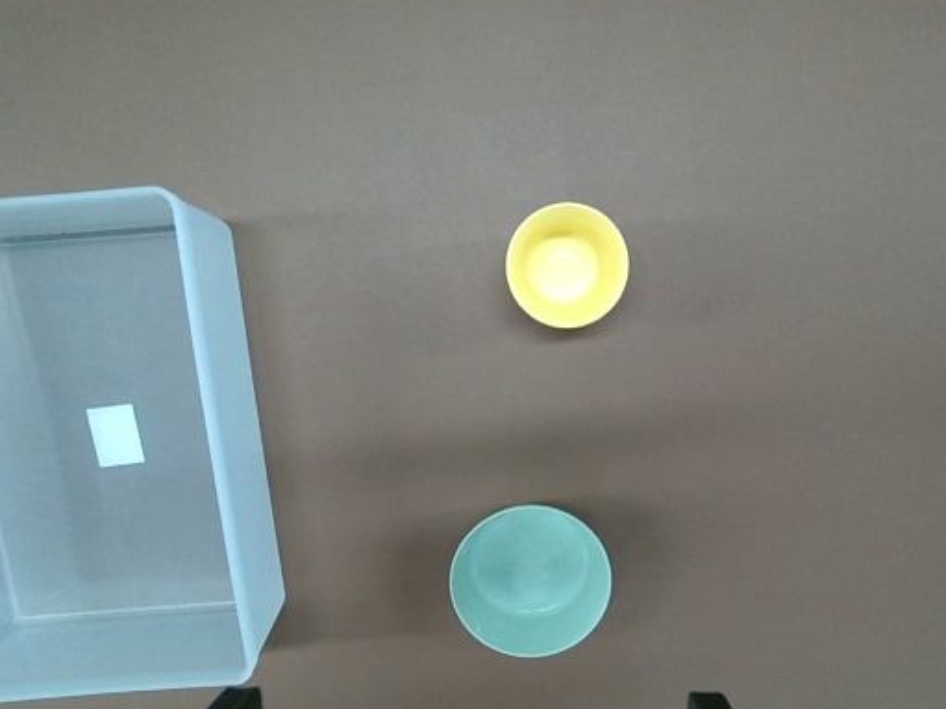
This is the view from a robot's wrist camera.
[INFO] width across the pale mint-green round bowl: 12.3cm
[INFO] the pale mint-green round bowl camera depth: 57.9cm
